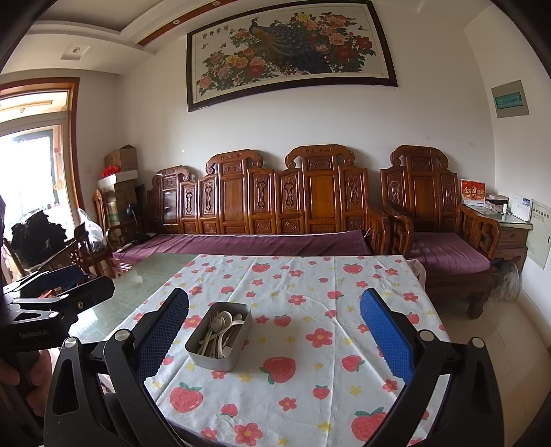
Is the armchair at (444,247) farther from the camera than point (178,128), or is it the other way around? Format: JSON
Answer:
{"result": "point (178,128)"}
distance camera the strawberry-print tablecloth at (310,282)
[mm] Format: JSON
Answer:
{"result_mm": 751}
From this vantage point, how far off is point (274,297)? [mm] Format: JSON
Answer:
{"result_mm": 685}
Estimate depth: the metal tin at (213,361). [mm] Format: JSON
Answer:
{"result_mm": 395}
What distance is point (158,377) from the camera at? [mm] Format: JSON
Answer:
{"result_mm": 372}
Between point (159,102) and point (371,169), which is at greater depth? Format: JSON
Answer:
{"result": "point (159,102)"}
